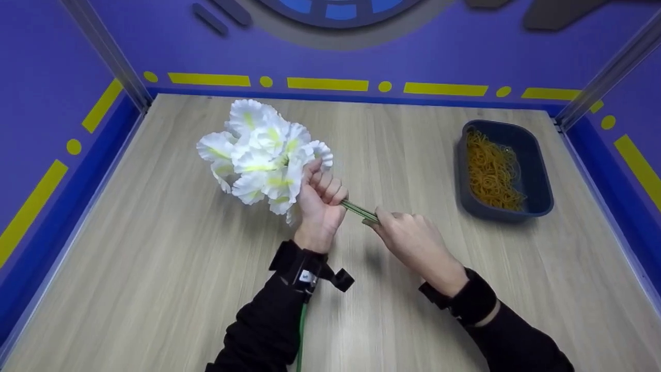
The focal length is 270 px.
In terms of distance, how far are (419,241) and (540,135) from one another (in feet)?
1.856

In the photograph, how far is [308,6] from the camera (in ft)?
1.911

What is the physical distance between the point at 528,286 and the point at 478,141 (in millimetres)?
330

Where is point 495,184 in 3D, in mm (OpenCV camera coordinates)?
(370, 8, 598)

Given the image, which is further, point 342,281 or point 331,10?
point 331,10

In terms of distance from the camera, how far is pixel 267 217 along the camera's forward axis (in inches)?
22.95

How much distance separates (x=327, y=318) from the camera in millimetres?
482

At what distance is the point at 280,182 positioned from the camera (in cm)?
43.7

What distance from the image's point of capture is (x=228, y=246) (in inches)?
21.58

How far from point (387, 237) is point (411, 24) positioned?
0.481 m

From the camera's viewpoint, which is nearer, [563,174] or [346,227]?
[346,227]

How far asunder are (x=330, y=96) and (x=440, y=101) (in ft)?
1.006

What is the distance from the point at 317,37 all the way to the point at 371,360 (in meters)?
0.662

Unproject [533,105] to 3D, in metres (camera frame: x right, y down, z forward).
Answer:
(0.567, -0.208, 0.749)

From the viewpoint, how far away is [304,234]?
41.3 centimetres

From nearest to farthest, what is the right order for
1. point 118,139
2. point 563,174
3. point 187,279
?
point 187,279 → point 563,174 → point 118,139

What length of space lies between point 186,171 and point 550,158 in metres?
0.881

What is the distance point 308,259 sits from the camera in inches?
15.80

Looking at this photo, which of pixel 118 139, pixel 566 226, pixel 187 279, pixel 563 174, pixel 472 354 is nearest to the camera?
pixel 472 354

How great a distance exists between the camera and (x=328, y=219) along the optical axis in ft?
1.370

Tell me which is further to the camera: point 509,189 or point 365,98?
point 365,98

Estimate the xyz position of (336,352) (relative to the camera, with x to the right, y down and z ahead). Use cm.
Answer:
(1.5, 28.5, 45.2)

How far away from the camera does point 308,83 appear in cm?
74.0
